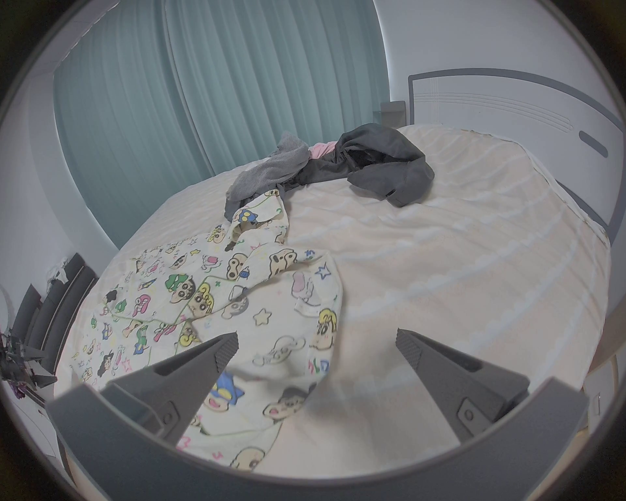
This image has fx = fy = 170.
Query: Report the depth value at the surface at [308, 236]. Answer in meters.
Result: About 0.275 m.
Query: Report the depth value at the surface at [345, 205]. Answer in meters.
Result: About 0.319 m.
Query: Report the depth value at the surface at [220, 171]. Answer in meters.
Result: About 1.247 m.
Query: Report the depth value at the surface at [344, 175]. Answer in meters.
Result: About 0.455 m.
